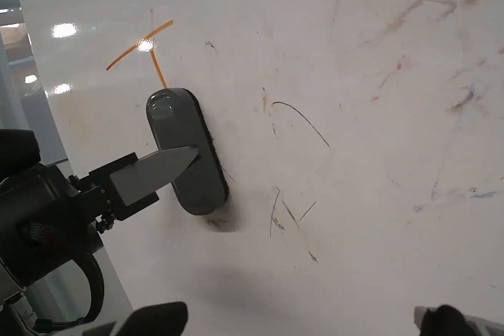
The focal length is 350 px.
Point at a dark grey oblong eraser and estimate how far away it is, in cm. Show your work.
Pixel: (174, 112)
Endpoints: (165, 88), (208, 213)
Size in pixels = √((208 − 165)² + (213 − 88)²) = 132 px
Real size ≈ 12.3 cm
Depth = focal length × real size ÷ size in pixels = 350 × 12.3 ÷ 132 = 32.6 cm
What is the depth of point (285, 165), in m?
0.304
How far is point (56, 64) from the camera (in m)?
0.420
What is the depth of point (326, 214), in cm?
30.3
